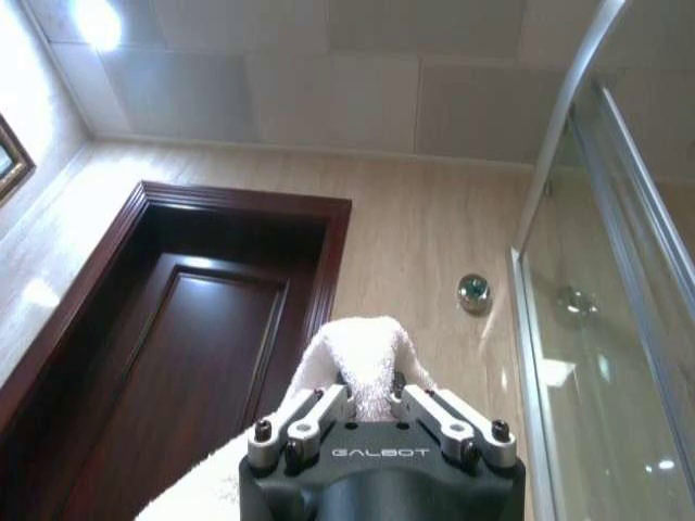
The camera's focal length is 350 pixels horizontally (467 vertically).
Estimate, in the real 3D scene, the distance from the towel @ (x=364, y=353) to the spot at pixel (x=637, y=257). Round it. 52 cm
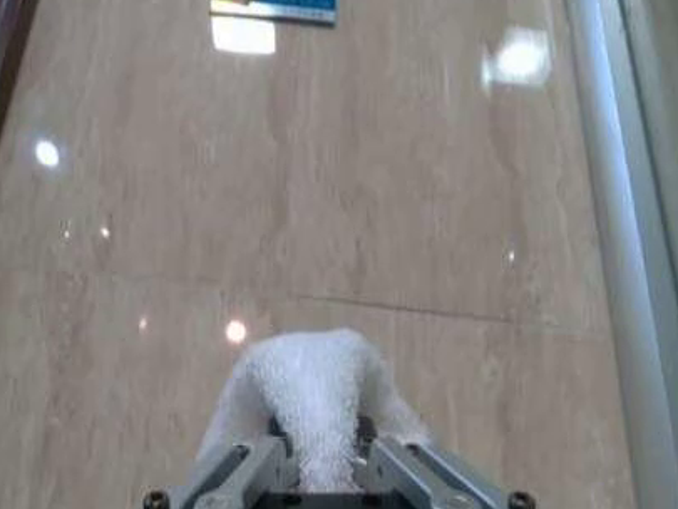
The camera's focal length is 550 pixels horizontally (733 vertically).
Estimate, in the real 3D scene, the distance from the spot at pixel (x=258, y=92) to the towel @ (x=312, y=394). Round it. 32 cm
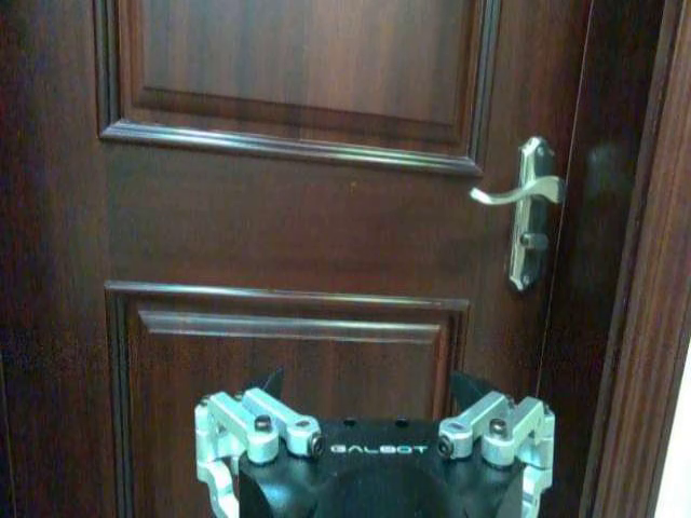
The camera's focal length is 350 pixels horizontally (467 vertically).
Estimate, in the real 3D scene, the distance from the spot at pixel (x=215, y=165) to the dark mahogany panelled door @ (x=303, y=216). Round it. 11 cm
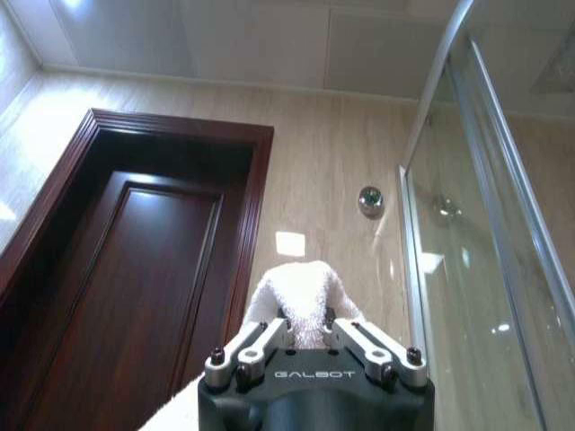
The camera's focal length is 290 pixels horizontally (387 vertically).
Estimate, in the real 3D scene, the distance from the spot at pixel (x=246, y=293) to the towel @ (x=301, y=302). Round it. 73 cm
